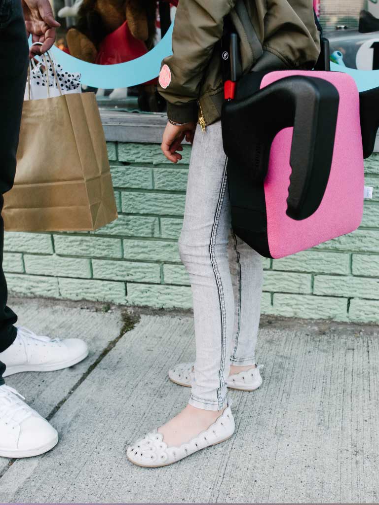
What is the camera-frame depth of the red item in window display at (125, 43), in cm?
268.8
